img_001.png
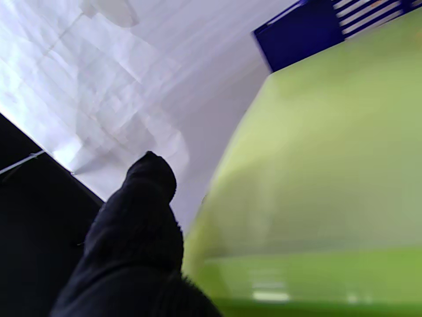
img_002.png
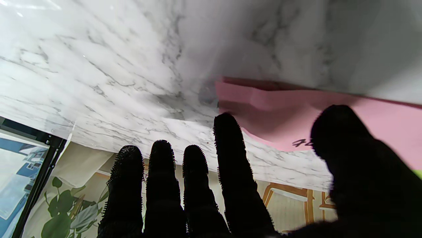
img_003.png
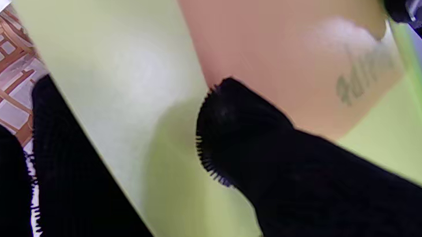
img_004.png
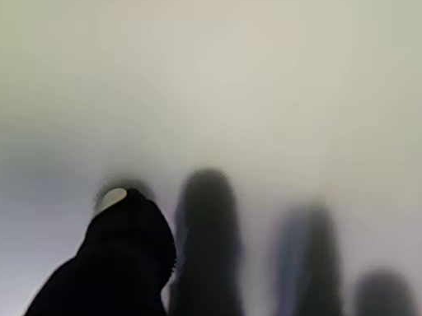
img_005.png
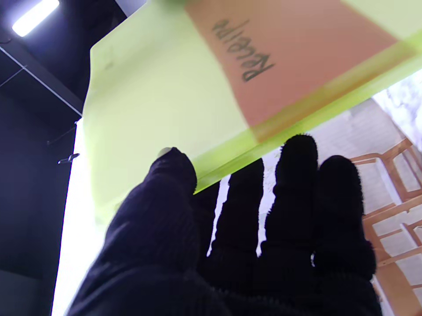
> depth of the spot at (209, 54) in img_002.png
Approximately 0.08 m
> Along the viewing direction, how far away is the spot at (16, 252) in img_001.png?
Approximately 2.23 m
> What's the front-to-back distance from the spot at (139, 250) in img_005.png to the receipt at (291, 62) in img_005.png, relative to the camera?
Approximately 0.07 m
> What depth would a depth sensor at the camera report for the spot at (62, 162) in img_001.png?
Approximately 0.81 m
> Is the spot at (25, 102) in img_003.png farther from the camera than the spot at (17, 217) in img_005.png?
No
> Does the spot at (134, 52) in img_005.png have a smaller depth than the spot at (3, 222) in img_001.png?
Yes
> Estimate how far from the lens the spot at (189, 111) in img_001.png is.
Approximately 0.62 m
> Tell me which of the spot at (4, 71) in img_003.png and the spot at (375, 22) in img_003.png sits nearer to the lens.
The spot at (375, 22) in img_003.png
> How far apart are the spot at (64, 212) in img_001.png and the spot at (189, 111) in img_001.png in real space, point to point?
Approximately 2.59 m
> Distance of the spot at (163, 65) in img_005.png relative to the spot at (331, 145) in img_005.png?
Approximately 0.62 m
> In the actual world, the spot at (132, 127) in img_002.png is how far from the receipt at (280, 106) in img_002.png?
Approximately 0.19 m
